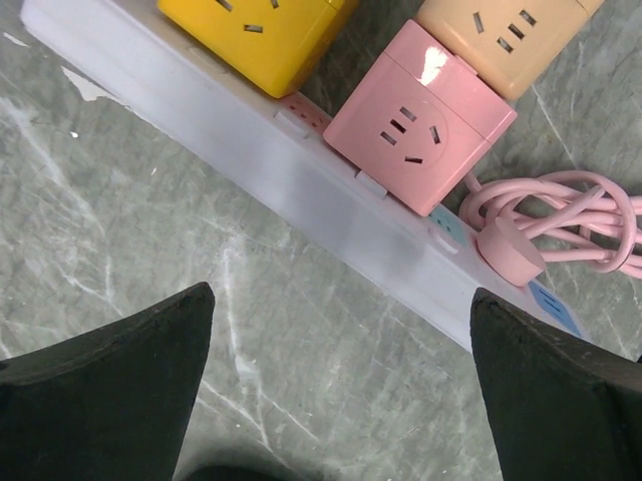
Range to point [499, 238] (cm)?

21.0 centimeters

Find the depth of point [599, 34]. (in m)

0.249 meters

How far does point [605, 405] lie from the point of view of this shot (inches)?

2.5 inches

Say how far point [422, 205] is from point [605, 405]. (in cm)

13.1 centimeters

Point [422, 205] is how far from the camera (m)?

0.188 meters

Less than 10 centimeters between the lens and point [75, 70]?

No

